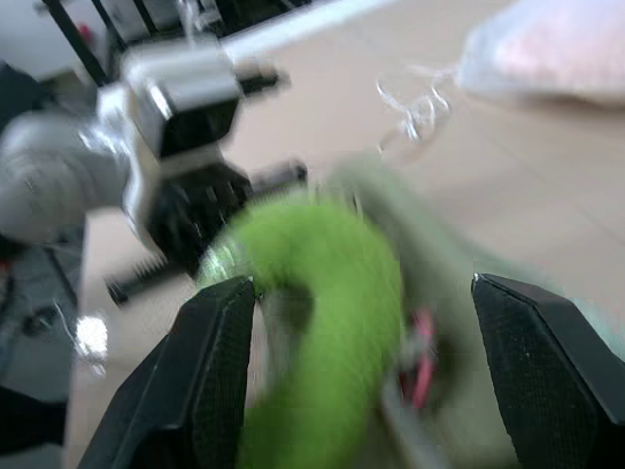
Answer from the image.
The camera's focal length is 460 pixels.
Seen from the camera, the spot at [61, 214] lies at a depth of 27.5 centimetres.
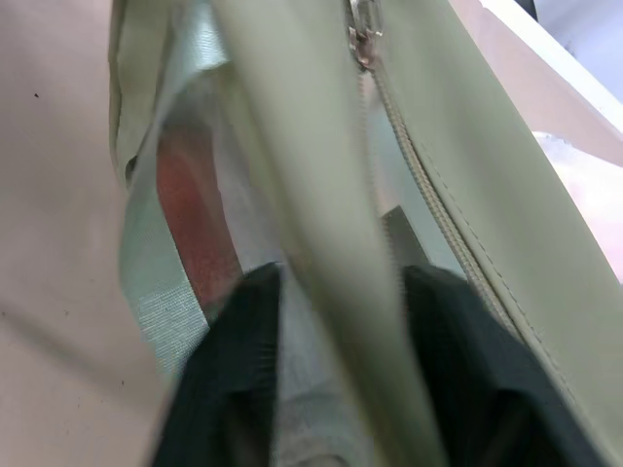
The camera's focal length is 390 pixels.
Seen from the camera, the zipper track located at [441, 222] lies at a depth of 9.7 centimetres.
